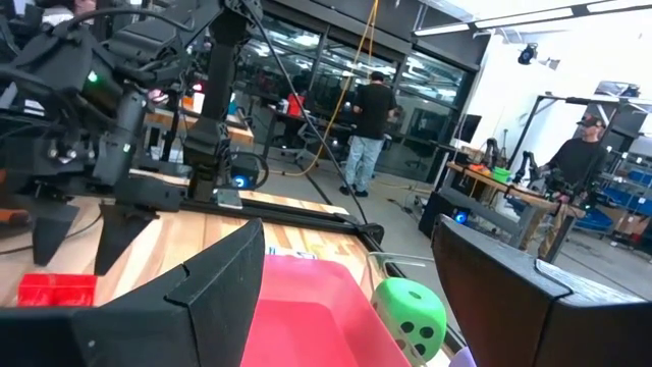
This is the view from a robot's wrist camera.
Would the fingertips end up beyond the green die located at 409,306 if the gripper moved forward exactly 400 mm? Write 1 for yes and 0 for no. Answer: 1
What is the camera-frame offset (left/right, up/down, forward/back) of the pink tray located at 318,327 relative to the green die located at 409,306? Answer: Left 110 mm / down 43 mm / forward 39 mm.
